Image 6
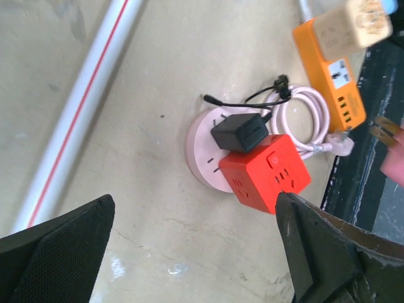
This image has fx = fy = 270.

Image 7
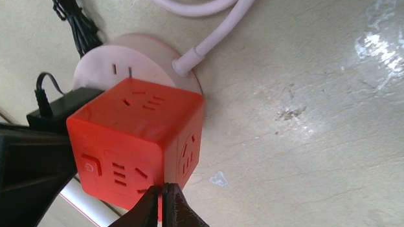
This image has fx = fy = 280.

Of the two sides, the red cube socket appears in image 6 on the right.
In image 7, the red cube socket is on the left.
